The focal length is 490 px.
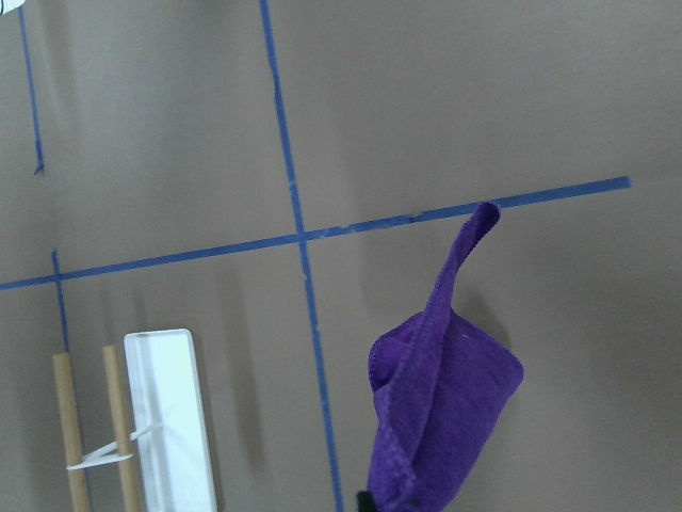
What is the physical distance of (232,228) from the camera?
1.960 ft

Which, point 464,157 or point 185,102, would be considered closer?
point 464,157

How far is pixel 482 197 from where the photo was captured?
47.7 cm

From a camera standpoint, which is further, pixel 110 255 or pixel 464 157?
pixel 110 255

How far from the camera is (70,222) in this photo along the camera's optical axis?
71.1 cm

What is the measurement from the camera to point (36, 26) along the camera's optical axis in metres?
0.725

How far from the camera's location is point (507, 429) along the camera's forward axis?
0.474 metres

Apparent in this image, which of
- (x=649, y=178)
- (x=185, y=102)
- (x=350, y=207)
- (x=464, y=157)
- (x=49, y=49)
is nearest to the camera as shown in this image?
(x=649, y=178)

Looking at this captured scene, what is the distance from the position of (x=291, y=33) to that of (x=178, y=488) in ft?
1.907

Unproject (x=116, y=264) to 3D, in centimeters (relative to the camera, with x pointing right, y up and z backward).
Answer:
(-31.0, -1.3, -67.8)

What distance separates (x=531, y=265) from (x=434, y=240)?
9.5cm

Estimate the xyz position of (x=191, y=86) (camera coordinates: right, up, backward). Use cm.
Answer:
(-18.8, 20.9, -61.5)

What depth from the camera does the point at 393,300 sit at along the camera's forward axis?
51.8 centimetres

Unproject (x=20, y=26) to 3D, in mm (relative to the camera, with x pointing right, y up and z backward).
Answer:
(-485, 344, -739)

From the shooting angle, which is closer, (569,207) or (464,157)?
(569,207)

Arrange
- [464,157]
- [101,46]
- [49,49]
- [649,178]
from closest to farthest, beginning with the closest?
[649,178], [464,157], [101,46], [49,49]

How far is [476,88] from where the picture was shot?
18.72 inches

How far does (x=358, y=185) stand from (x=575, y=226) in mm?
217

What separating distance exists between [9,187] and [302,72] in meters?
0.529

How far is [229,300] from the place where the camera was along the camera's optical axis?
60.3 cm

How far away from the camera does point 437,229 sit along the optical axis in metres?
0.496

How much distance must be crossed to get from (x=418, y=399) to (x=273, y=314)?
356 mm

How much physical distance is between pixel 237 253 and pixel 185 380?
0.597ft
